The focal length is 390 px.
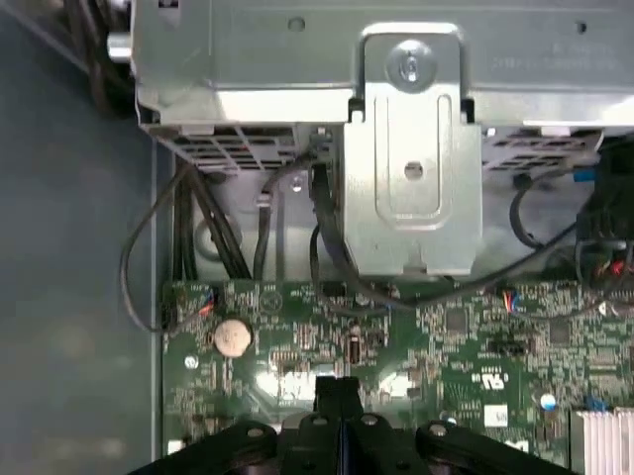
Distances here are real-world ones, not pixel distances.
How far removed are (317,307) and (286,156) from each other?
0.272 ft

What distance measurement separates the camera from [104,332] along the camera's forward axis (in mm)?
161

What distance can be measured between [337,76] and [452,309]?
142 mm

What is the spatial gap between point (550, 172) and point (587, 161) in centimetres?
1.8

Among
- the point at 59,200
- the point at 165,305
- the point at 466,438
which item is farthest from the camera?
the point at 165,305

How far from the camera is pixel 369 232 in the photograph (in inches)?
5.34

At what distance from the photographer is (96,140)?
15.3 cm

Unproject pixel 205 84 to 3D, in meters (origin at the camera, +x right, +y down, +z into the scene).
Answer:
(-0.038, -0.055, 0.138)

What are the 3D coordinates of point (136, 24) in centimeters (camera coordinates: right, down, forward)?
(-6.0, -7.3, 13.1)

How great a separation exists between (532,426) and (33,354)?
9.35 inches

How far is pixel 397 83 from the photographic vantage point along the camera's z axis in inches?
5.37

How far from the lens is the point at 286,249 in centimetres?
23.2

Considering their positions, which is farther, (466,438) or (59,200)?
(59,200)

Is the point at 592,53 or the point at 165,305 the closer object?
the point at 592,53

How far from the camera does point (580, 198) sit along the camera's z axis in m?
0.231

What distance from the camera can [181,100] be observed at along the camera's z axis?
0.453 feet

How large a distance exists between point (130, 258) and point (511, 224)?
0.194 m

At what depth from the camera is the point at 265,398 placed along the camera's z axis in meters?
0.216

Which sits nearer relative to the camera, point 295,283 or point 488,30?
point 488,30

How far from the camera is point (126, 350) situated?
0.181 metres

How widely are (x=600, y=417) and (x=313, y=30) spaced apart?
0.239m

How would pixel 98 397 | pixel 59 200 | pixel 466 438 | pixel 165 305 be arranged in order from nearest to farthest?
pixel 466 438
pixel 59 200
pixel 98 397
pixel 165 305

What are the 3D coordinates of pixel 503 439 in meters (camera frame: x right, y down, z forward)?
(0.105, 0.110, 0.216)
